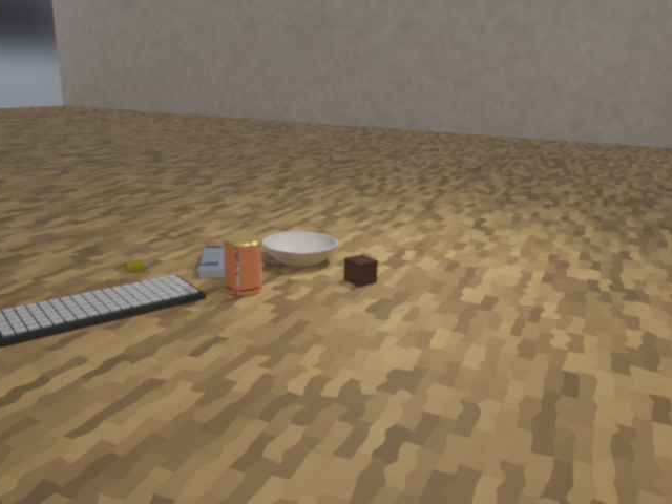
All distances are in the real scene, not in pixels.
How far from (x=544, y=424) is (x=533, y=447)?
5.8 centimetres

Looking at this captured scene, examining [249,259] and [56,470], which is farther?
[249,259]

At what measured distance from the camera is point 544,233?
1676 mm

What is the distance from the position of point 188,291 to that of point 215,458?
0.500 metres

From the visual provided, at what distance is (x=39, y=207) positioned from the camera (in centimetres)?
178.3

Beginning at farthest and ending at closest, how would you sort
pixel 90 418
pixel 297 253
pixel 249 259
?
pixel 297 253
pixel 249 259
pixel 90 418

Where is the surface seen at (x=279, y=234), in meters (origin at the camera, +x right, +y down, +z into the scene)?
(-0.138, -0.042, 1.409)

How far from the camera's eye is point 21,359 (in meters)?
0.871

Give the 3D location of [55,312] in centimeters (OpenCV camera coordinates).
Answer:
(-48.9, 10.5, 99.9)

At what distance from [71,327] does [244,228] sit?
0.712 metres

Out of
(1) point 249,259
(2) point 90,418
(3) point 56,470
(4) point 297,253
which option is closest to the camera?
(3) point 56,470

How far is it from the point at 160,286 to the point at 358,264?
0.401 m

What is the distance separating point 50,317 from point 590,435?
0.853m

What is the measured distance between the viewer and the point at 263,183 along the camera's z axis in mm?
2273

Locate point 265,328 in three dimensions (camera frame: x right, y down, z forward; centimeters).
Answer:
(-12.4, 13.3, 100.6)

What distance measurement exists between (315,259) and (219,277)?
214mm

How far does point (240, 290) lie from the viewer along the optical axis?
3.713 ft

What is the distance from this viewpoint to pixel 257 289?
1150 millimetres

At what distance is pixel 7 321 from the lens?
0.963 metres

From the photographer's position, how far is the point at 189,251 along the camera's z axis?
1.407m

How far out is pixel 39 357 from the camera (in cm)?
87.9

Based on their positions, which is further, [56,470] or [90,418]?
[90,418]
